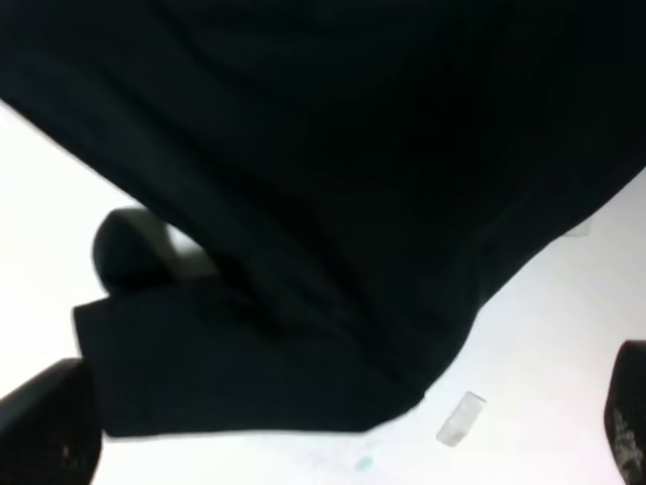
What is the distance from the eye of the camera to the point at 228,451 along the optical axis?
0.306 metres

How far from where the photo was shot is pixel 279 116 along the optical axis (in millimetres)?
266

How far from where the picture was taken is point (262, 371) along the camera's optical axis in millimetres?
255

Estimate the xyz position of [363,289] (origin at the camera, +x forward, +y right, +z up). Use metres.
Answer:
(0.269, 0.018, -0.022)

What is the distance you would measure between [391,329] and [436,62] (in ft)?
0.383

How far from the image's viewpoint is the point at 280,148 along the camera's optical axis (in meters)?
0.269

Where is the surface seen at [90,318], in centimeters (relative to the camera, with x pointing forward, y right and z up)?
(26.1, -9.8, -3.4)

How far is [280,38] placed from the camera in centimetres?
25.8

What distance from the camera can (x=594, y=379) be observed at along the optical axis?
1.029ft

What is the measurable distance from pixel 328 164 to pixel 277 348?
83mm

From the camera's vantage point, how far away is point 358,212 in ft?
0.900

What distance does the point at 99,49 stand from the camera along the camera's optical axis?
0.255 meters

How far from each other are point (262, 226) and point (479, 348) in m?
0.126

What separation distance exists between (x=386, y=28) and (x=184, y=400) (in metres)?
0.177

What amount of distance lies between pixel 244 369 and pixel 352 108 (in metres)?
0.120

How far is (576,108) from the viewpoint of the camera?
26.5 cm

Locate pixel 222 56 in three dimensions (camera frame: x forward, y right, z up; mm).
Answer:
(260, -42, 77)

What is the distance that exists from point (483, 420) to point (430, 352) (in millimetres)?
67
